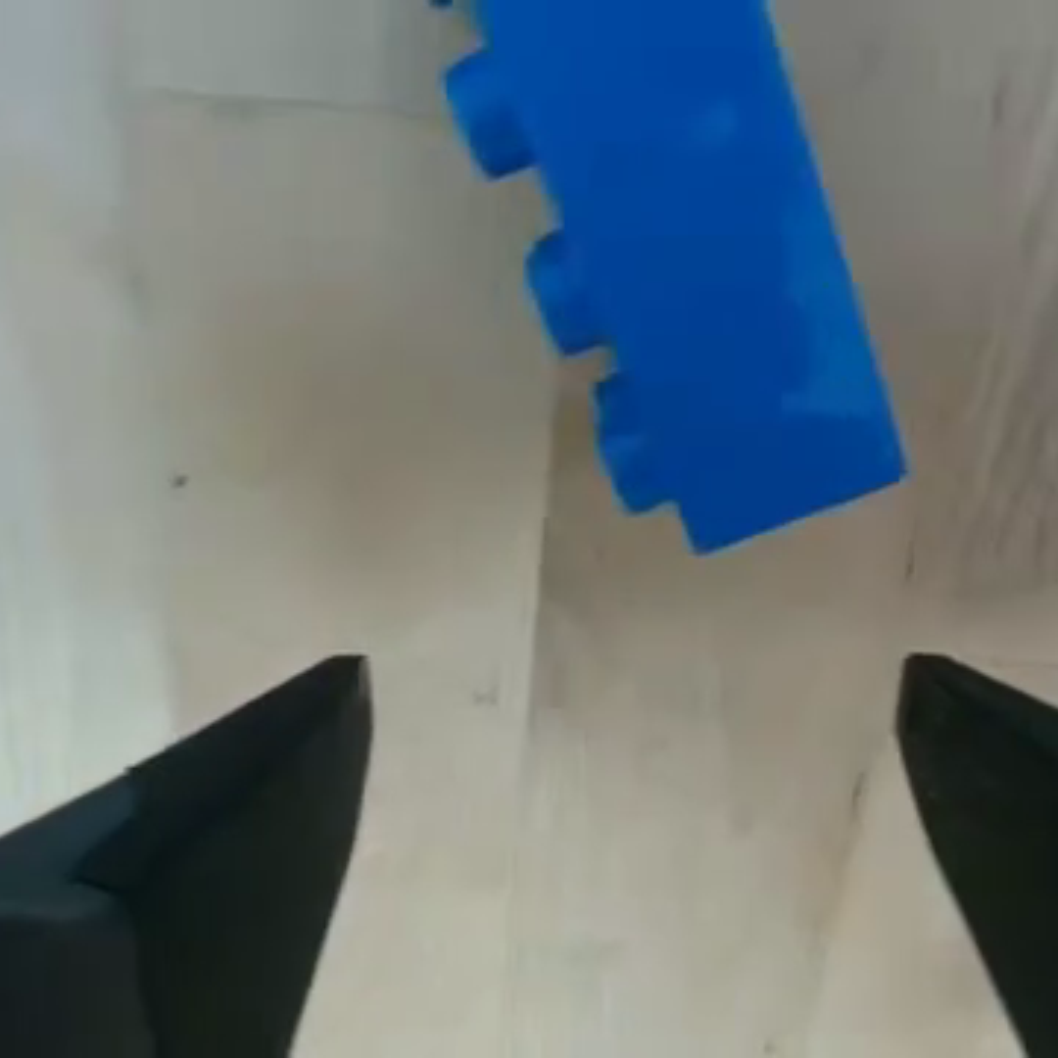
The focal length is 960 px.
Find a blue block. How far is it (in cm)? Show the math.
Location: (621, 92)
Edges: (539, 298), (820, 192)
Size in the image = √((820 − 539)² + (298 − 192)²) = 300 px
Real size ≈ 2.3 cm
Depth = focal length × real size ÷ size in the image = 960 × 2.3 ÷ 300 = 7.4 cm
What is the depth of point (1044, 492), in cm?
10.7
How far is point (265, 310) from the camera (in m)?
0.10
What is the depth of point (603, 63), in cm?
7.2
